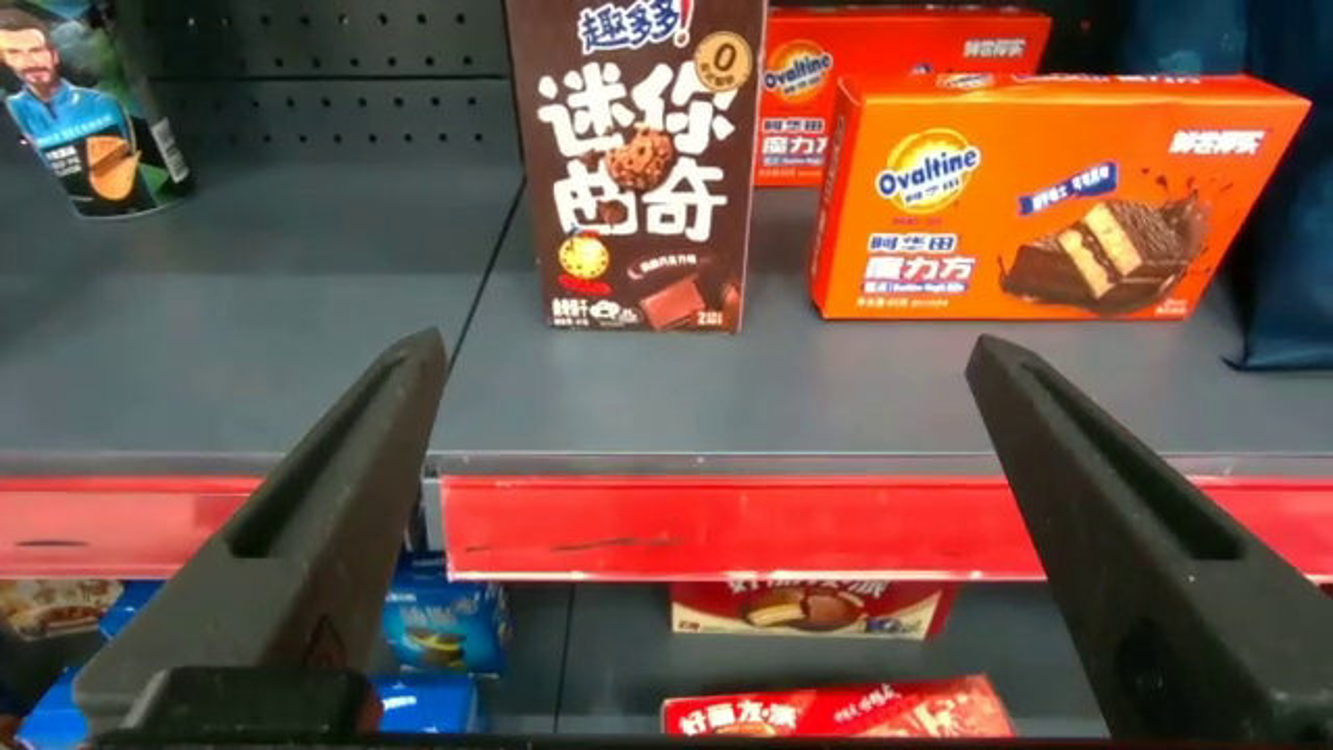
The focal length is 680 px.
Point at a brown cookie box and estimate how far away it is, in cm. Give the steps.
Position in the image: (634, 169)
Edge pixels: (525, 165), (750, 165)
Size in the image = 750 - 525 = 225 px
Real size ≈ 8.6 cm
Depth = focal length × real size / size in the image = 680 × 8.6 / 225 = 26.0 cm
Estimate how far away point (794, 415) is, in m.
0.267
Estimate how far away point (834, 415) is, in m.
0.267
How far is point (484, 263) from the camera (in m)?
0.362
